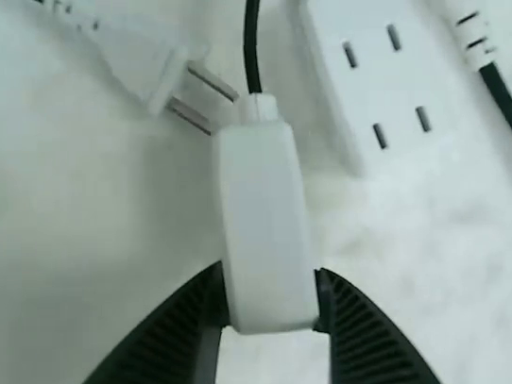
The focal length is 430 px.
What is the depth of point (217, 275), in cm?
12.3
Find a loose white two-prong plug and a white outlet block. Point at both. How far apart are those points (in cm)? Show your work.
Loose white two-prong plug: at (151, 61), depth ≈ 13.6 cm
White outlet block: at (260, 226), depth ≈ 10.7 cm
Difference across the image ≈ 6.2 cm
Depth difference = 13.6 − 10.7 = 2.9 cm
Total distance = √(difference across the image² + depth difference²) = √(6.2² + 2.9²) = 6.8 cm
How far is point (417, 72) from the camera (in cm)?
12.0
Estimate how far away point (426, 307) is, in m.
0.148
